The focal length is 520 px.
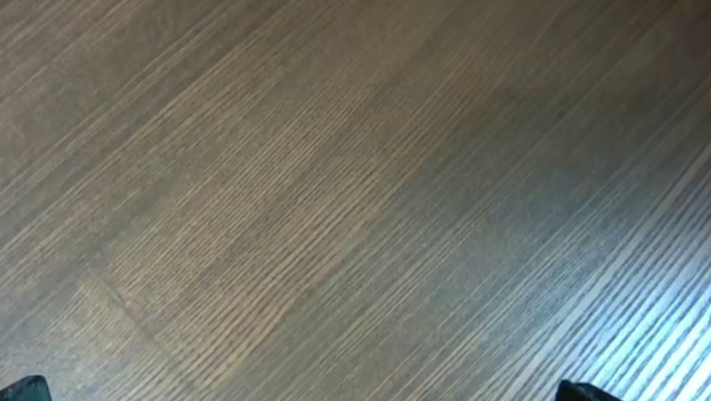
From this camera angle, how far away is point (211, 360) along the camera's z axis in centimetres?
28.3

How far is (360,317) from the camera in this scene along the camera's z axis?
0.975ft

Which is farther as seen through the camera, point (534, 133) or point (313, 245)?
point (534, 133)

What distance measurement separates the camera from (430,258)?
0.31m

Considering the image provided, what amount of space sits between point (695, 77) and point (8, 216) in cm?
43.5

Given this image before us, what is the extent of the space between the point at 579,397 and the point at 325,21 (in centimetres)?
29.1

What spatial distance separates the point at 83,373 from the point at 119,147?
132mm

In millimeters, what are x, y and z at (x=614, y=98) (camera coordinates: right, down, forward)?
(163, -64, 342)

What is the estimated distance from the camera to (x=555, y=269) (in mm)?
314

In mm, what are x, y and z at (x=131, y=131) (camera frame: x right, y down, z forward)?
(-136, -42, 306)

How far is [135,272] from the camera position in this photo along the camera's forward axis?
28.9 cm

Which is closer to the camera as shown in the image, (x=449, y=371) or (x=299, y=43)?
(x=449, y=371)

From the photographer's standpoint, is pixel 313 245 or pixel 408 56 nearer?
pixel 313 245

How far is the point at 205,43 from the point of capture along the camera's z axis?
323 mm

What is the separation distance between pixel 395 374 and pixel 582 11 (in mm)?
262

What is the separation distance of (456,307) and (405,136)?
0.350 ft

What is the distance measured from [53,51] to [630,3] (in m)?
0.37

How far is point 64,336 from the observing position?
277 millimetres

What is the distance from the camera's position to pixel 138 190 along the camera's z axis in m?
0.30

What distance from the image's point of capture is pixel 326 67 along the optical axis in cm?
32.7

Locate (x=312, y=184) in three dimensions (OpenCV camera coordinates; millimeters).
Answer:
(-26, -9, 311)
